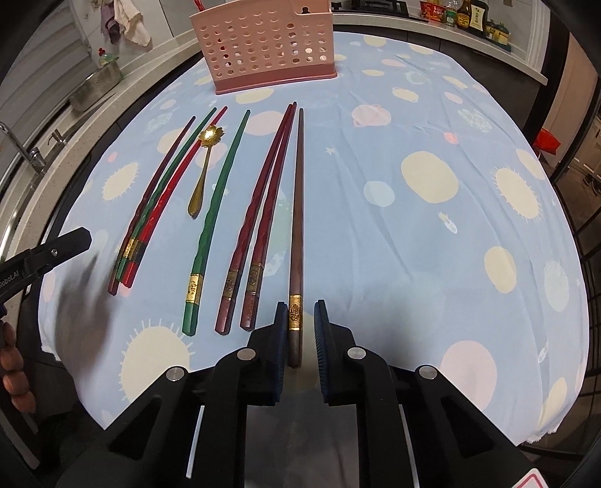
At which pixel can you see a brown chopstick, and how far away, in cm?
(296, 225), 15.2 cm

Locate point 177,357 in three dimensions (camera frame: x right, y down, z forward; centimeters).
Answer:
(-7.9, 6.6, 12.1)

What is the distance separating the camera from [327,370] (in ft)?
0.237

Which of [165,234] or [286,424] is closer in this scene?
[286,424]

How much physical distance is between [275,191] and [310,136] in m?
0.072

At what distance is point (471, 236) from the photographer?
0.434 feet

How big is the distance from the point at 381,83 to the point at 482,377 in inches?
13.27

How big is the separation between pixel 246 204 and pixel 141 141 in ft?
0.800

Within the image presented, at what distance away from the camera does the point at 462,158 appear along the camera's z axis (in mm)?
166

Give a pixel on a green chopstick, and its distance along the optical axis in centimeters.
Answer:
[212,209], 16.7 centimeters

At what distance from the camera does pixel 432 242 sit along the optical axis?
13.5 centimetres

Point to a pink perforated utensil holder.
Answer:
[262, 41]

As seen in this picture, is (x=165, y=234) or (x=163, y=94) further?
(x=163, y=94)

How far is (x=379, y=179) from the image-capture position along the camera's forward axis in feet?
0.531

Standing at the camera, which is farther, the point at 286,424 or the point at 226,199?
the point at 226,199

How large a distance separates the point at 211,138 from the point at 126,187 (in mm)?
121

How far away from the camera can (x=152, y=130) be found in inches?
10.19

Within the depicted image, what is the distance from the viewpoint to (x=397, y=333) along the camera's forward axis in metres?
0.114

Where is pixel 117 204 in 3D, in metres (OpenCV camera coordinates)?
(-0.208, -0.054, 0.198)

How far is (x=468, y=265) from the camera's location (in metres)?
0.124

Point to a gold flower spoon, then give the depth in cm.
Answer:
(204,165), 19.6 cm
